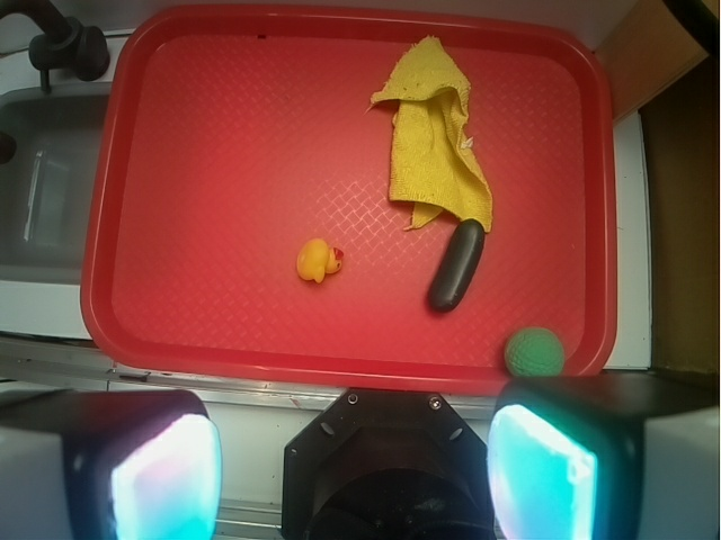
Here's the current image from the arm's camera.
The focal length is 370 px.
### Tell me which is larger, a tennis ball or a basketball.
A basketball

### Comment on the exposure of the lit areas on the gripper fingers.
Very bright and overexposed

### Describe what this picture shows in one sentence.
A robot gripper is above a red tray holding a yellow cloth, a small rubber duck, a dark elongated object and a green ball, with part of a toy-like sink to the left.

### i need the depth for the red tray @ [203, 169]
Maybe 29.7 cm.

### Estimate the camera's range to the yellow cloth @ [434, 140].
Somewhere near 29.0 cm.

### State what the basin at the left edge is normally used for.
Washing hands or dishes

